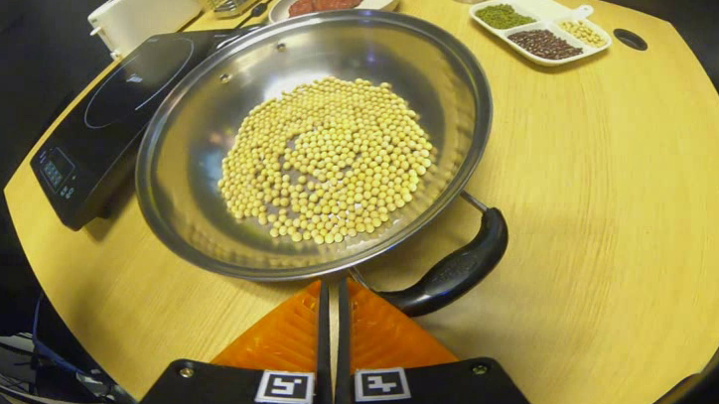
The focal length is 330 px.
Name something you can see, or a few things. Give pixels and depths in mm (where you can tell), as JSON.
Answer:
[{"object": "black induction cooktop", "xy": [107, 97], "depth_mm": 319}, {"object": "white toaster", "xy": [142, 8], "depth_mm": 382}, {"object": "wooden table", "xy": [614, 187]}, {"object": "wide steel pot", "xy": [187, 117], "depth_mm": 247}]

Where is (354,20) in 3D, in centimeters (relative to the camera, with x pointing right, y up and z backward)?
(-0.1, 18.6, -24.5)

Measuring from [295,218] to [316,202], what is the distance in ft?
0.068

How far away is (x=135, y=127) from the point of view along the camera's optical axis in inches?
10.68

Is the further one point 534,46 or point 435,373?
point 534,46

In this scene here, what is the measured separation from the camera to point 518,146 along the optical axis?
236 millimetres

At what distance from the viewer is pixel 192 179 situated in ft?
0.778

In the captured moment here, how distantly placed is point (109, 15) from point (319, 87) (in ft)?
1.532

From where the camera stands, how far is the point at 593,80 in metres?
0.248

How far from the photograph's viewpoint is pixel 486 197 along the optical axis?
220 mm

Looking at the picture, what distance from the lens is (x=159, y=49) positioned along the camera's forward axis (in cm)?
36.5

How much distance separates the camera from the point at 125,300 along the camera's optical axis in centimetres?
22.2

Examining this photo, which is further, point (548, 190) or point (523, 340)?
point (548, 190)

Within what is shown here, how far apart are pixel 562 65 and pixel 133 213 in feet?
1.627

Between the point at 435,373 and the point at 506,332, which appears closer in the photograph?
the point at 435,373

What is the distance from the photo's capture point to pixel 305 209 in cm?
22.8

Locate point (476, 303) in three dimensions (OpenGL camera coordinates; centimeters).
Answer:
(7.5, -7.5, -18.6)

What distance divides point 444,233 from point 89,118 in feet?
1.484
